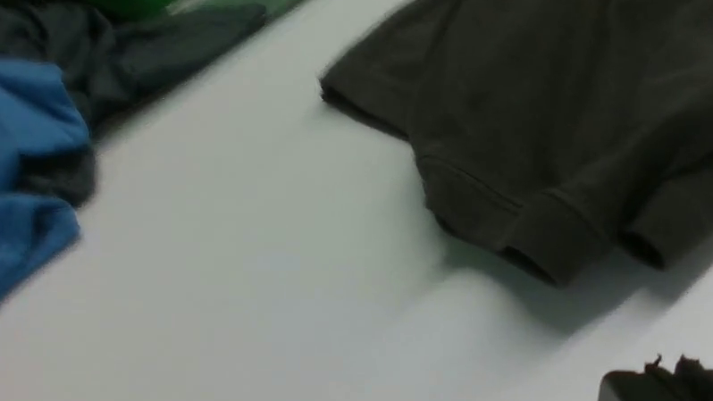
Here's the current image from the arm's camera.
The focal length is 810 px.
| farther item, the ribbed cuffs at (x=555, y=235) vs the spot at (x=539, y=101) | the spot at (x=539, y=101) |
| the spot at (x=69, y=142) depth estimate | 460 millimetres |
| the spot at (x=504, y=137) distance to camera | 329 millimetres |
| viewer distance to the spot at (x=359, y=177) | 387 millimetres |
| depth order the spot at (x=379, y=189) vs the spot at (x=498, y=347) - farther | the spot at (x=379, y=189) |
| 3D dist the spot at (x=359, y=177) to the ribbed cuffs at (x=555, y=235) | 131 millimetres |
